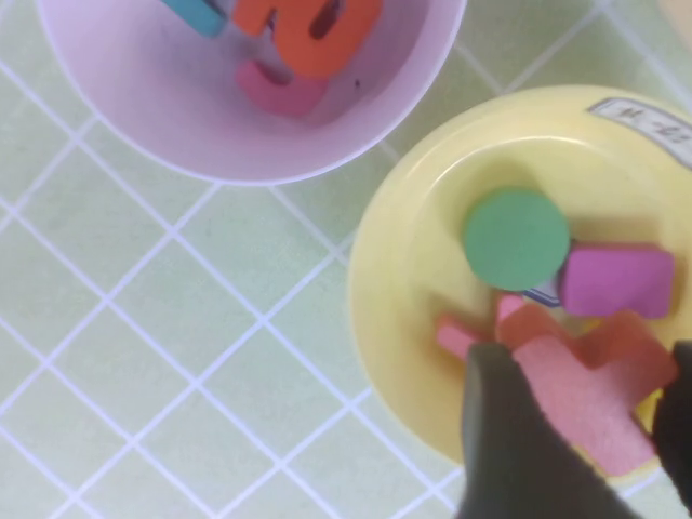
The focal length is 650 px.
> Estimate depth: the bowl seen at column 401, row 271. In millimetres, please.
Roughly 230 mm.
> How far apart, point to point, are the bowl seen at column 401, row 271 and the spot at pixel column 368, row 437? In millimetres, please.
It's about 72 mm.
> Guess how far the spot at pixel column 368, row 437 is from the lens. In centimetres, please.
25.9 cm or so.
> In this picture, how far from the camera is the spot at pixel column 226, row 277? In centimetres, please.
It's 24.9 cm away.
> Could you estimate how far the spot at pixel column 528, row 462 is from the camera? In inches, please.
The depth is 3.0 in.
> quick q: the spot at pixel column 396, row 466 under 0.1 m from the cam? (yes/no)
No
